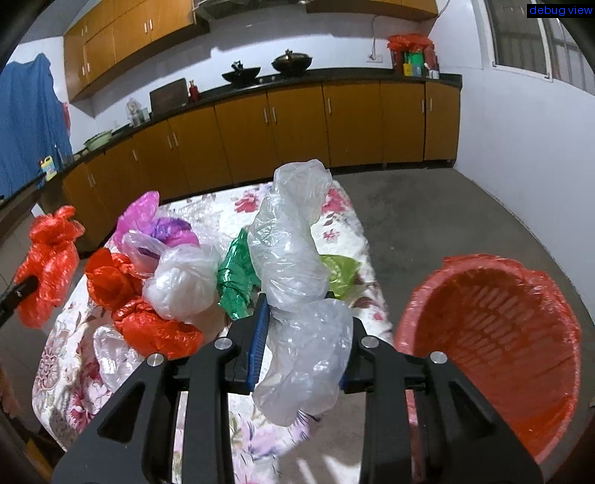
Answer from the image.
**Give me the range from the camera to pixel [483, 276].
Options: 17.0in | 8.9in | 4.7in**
8.9in

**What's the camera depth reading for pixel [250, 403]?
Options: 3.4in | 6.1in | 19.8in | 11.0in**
6.1in

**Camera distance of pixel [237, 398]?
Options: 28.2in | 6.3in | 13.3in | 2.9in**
6.3in

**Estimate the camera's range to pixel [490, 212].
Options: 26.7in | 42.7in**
42.7in

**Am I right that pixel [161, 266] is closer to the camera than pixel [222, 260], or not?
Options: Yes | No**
Yes

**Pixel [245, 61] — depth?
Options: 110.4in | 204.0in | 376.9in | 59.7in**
59.7in

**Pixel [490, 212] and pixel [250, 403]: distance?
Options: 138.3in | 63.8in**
63.8in

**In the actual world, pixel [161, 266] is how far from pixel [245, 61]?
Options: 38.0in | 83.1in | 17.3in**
83.1in

